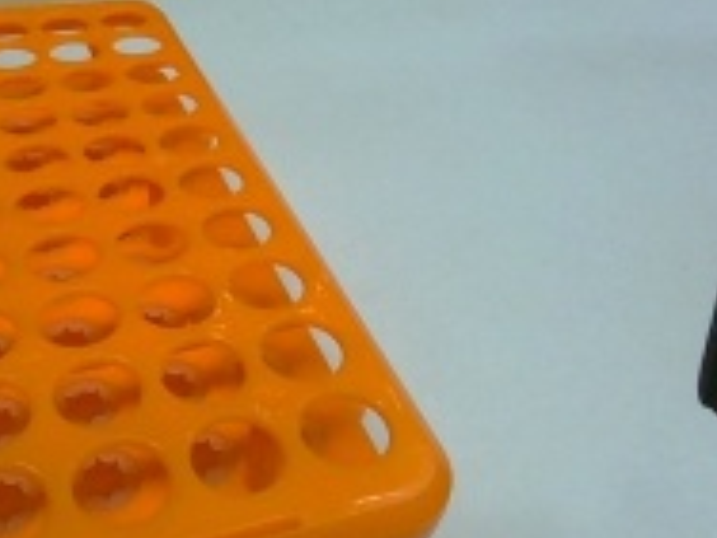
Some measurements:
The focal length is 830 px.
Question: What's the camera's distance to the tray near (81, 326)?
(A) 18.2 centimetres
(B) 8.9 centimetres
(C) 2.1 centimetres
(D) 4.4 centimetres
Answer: (A)

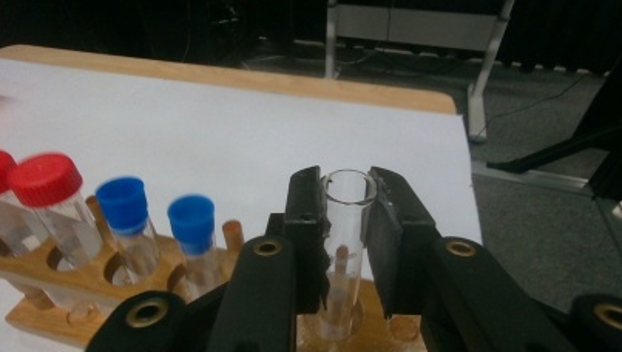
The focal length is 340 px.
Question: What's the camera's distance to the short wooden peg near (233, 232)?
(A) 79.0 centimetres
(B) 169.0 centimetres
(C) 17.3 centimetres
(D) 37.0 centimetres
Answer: (C)

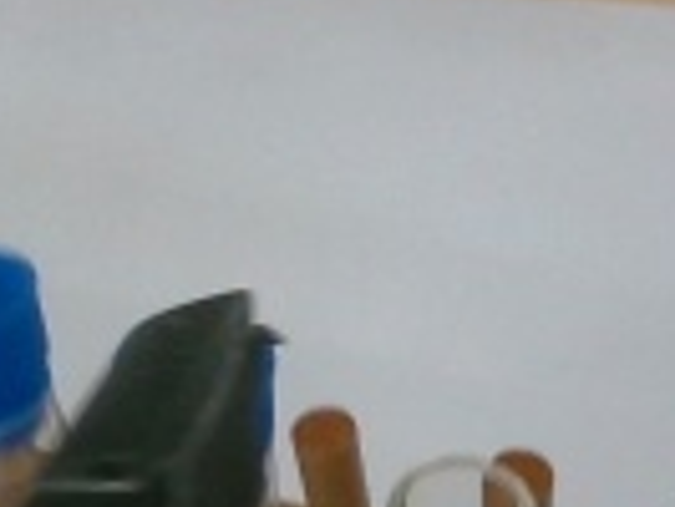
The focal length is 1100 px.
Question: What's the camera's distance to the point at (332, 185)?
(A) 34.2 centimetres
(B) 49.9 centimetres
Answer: (A)

